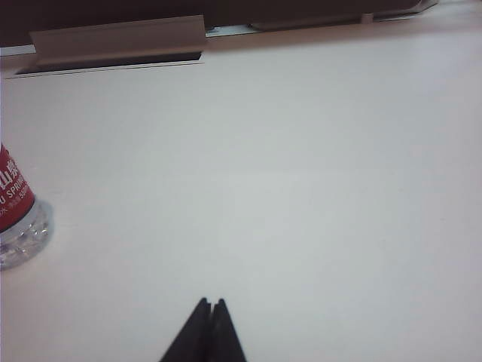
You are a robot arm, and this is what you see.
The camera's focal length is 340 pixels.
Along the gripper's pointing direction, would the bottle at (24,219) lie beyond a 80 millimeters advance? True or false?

true

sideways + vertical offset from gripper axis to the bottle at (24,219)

left: 166 millimeters and down: 84 millimeters

